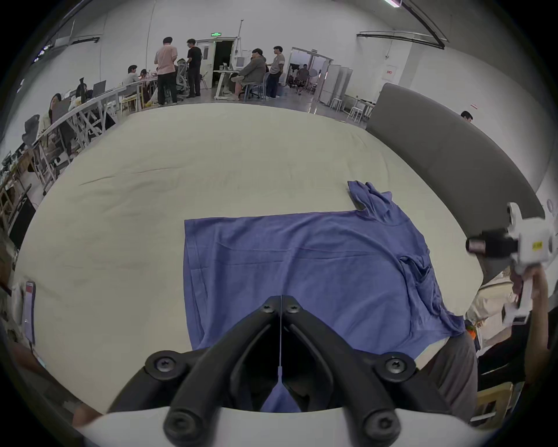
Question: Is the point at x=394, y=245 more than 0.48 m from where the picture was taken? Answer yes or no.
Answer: no

